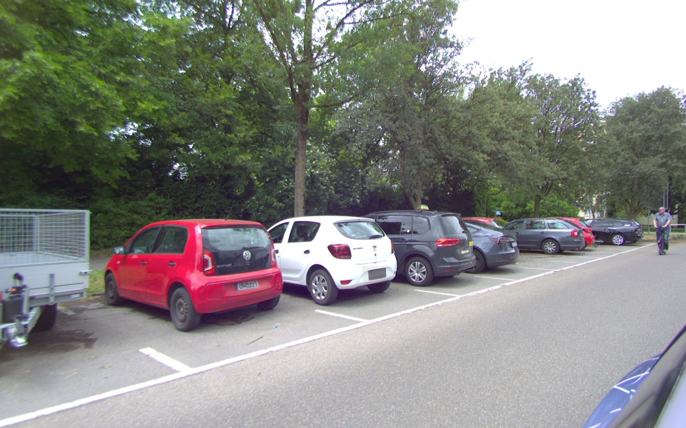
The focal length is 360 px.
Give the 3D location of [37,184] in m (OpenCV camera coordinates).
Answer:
(-10.91, -1.01, 12.60)

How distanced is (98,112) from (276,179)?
746 centimetres

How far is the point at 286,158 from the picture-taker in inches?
644

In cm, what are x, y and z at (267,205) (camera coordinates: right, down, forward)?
(-358, -39, 1676)

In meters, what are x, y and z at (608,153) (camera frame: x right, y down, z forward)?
(18.00, -3.97, 24.35)

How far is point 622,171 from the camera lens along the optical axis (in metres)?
24.1

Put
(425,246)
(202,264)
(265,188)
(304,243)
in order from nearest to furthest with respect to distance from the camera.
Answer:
1. (202,264)
2. (304,243)
3. (425,246)
4. (265,188)

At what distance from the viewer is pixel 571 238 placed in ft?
46.8

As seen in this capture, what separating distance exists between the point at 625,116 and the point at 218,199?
2681cm

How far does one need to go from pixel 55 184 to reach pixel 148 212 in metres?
3.50

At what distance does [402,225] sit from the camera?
27.0 ft

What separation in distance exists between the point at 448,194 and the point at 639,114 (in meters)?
13.8

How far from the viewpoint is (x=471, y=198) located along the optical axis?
2730 cm

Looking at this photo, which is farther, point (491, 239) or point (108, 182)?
point (108, 182)

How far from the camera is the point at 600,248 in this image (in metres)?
16.9

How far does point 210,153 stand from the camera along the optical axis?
46.1ft

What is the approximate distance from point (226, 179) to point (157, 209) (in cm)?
324

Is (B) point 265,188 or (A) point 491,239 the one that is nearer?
(A) point 491,239

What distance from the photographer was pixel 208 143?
47.0 feet

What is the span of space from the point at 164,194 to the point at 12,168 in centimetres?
477

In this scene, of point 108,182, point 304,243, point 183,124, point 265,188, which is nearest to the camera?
point 304,243

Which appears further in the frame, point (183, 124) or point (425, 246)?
point (183, 124)

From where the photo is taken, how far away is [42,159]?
489 inches
